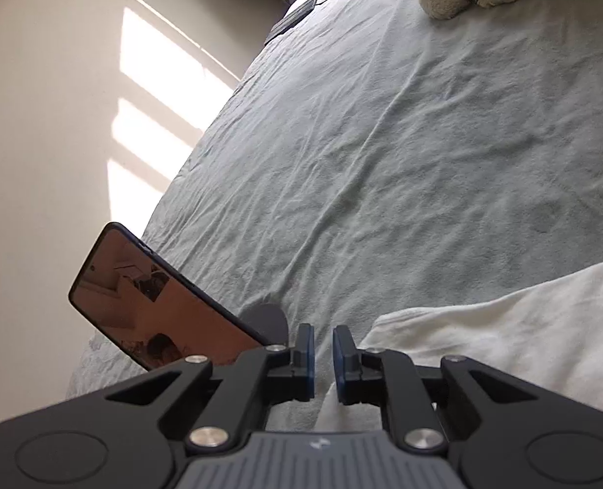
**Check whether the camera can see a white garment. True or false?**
True.

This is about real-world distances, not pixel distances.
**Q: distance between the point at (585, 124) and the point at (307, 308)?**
Estimated: 22.4 centimetres.

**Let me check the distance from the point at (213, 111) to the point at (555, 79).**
Estimated: 176.6 centimetres.

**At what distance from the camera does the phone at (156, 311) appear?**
It's 23.3 centimetres away.

